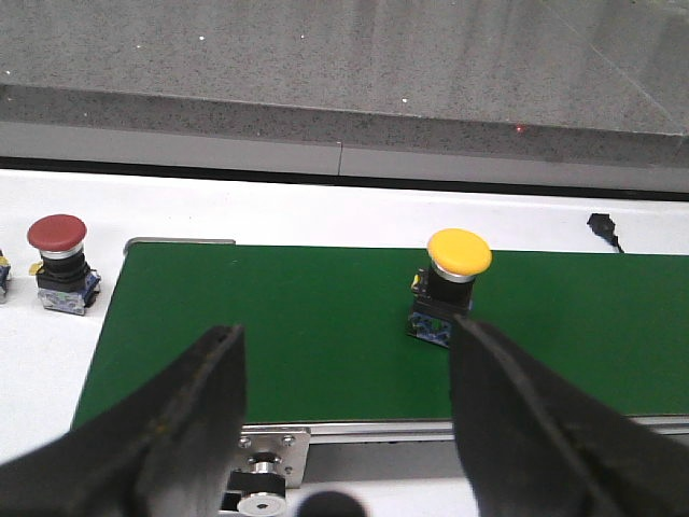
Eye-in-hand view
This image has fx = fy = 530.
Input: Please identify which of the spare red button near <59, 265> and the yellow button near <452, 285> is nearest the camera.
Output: the yellow button
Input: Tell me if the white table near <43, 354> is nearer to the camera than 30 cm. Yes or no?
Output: no
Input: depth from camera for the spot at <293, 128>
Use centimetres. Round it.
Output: 55 cm
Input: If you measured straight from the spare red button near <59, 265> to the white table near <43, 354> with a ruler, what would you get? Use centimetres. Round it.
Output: 7 cm
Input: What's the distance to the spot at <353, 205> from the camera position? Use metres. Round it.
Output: 0.58 m
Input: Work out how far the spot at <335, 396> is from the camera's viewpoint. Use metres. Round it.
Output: 0.32 m
